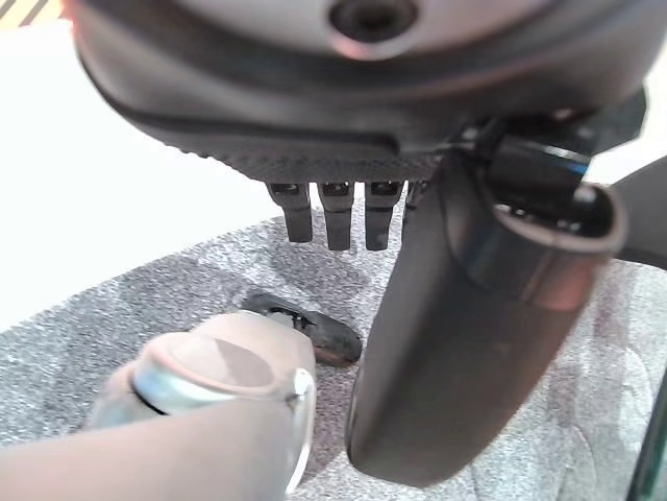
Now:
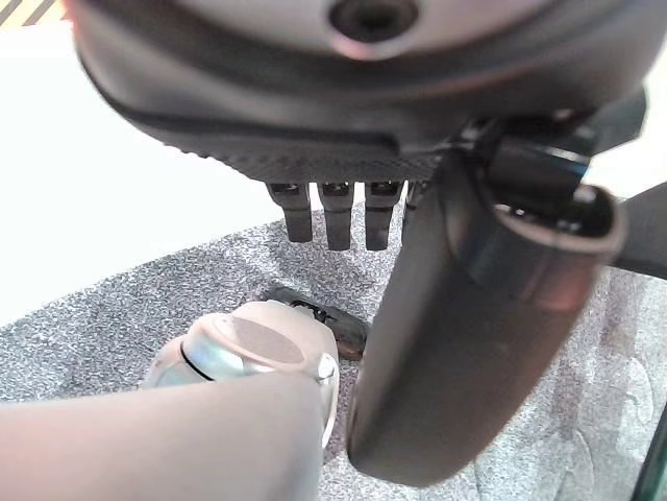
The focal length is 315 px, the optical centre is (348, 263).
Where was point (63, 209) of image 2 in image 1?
[28, 225]
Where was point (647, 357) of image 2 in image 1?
[643, 346]
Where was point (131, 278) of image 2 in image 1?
[101, 292]
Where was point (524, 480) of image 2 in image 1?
[524, 481]
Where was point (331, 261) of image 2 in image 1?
[311, 264]
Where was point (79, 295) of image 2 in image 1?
[47, 314]
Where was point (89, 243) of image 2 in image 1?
[55, 259]
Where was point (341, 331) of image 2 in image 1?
[323, 337]
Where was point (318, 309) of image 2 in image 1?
[298, 315]
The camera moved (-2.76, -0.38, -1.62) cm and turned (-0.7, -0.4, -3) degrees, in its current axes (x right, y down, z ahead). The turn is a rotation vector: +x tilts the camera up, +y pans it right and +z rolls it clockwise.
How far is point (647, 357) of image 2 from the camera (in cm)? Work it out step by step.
Same point in image 1: (643, 346)
Lens distortion: small
Corrected for the turn = (643, 346) rotated by (0.7, 0.4, 3) degrees = (641, 358)
Shift in x = 641 - 647 = -6 px, too small to triangulate
Depth by eye ≈ 61.0 cm
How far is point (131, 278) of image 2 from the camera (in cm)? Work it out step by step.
Same point in image 1: (101, 292)
Lens distortion: small
Corrected for the turn = (101, 292) rotated by (0.7, 0.4, 3) degrees = (104, 275)
Shift in x = 104 - 131 = -27 px
Pixels from centre = 104 - 348 = -244 px
Depth = (focal length · move right - pixels from centre · move ahead) / shift = (315 · (-2.76) - (-244) · (-1.62)) / (-27) = (-869.4 - 395.28) / (-27) = -1264.68 / (-27) = 46.8 cm
